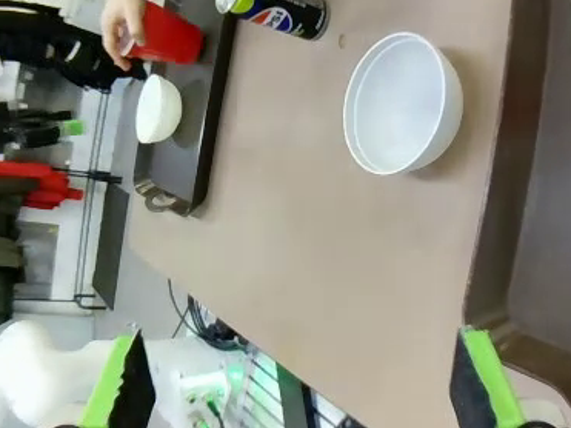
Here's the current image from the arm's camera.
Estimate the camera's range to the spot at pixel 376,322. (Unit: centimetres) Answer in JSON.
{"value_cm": 48.1}

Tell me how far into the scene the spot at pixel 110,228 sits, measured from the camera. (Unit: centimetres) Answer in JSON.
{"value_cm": 368.3}

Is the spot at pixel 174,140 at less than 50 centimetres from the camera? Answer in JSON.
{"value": false}

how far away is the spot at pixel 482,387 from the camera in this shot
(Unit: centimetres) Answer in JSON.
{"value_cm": 10.9}

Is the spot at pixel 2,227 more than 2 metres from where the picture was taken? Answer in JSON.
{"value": true}

